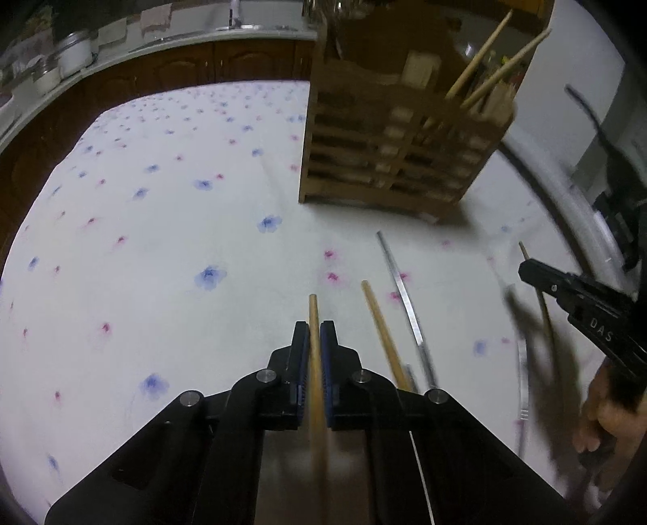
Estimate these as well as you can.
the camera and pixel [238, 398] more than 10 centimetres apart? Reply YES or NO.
NO.

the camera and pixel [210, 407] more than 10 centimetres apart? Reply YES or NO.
NO.

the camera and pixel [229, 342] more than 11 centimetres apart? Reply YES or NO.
YES.

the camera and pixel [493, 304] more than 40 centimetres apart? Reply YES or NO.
NO.

